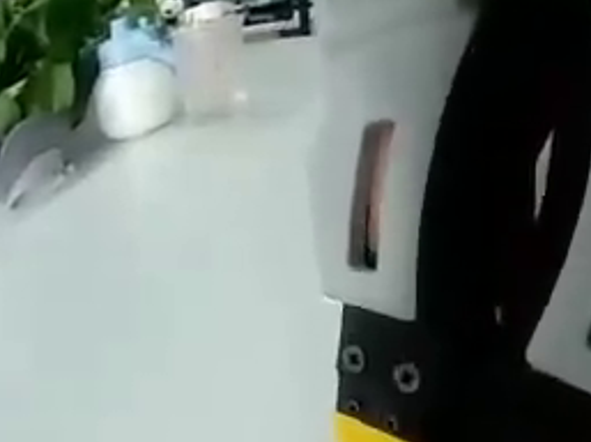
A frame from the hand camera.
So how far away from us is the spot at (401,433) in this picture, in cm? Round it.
Around 10 centimetres.
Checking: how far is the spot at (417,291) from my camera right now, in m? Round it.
It's about 0.09 metres away.
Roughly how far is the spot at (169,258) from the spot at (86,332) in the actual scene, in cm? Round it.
Around 7 centimetres, point to point.
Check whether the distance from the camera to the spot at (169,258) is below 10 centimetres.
No
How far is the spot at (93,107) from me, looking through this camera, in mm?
Around 615 millimetres.
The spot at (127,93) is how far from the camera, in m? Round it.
That's 0.59 metres.
